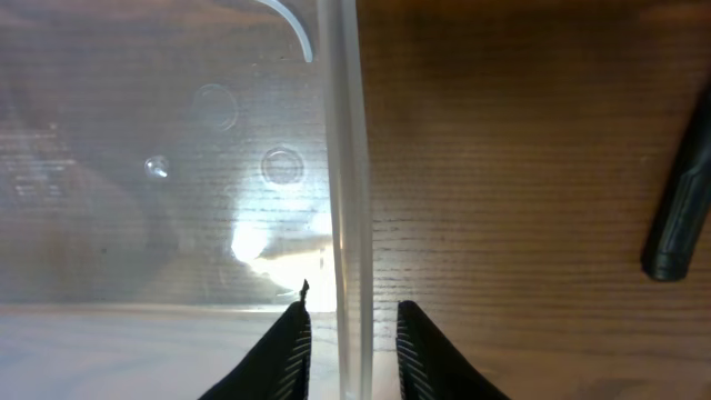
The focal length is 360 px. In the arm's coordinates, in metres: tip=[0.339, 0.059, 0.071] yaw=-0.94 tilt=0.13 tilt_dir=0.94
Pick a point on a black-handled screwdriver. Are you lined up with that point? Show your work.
Black-handled screwdriver: at (678, 223)
Spot straight below the gripper: (359, 218)
Error right in the image ≈ 0.140 m
Error up in the image ≈ 0.004 m
Image right, in the arm's axes = (cos(yaw), sin(yaw)) = (cos(-0.94), sin(-0.94)) = (0.590, -0.808)
Image up, in the arm's axes = (-sin(yaw), cos(yaw)) = (0.808, 0.590)
Move = error right · image right + error up · image up = 0.140 · (0.590, -0.808) + 0.004 · (0.808, 0.590) = (0.086, -0.111) m
Target = tip + move = (0.339, 0.059) + (0.086, -0.111) = (0.425, -0.052) m
Length of the move = √(0.086² + (-0.111)²) = 0.140 m
Lined up (within 0.02 m)? 0.140 ≥ 0.02, so no
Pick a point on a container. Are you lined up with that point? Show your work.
Container: at (183, 145)
Spot straight below the gripper: (359, 218)
Error right in the image ≈ -0.082 m
Error up in the image ≈ 0.035 m
Image right, in the arm's axes = (cos(yaw), sin(yaw)) = (cos(-0.94), sin(-0.94)) = (0.590, -0.808)
Image up, in the arm's axes = (-sin(yaw), cos(yaw)) = (0.808, 0.590)
Move = error right · image right + error up · image up = -0.082 · (0.590, -0.808) + 0.035 · (0.808, 0.590) = (-0.020, 0.087) m
Target = tip + move = (0.339, 0.059) + (-0.020, 0.087) = (0.319, 0.146) m
Length of the move = √((-0.020)² + 0.087²) = 0.089 m
Lined up (within 0.02 m)? 0.089 ≥ 0.02, so no
